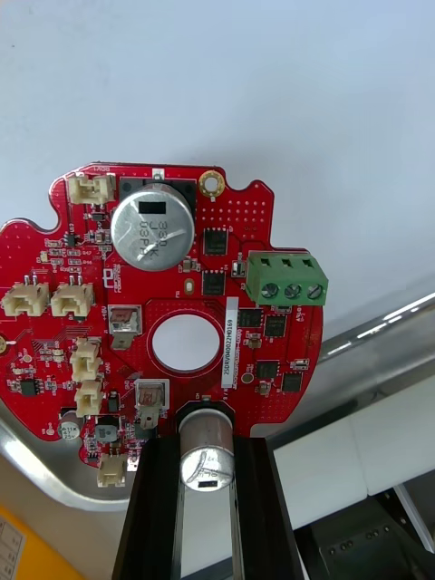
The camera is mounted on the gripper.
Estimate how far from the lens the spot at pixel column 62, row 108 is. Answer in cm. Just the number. 12.0
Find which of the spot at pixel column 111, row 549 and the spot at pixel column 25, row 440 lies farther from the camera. spot at pixel column 111, row 549
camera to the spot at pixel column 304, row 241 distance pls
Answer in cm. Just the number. 15.7
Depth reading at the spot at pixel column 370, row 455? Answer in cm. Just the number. 23.5
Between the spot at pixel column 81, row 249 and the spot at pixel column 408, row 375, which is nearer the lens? spot at pixel column 81, row 249
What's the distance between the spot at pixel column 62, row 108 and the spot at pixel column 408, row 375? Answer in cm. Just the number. 18.0
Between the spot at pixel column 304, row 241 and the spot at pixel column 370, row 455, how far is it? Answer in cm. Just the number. 16.8
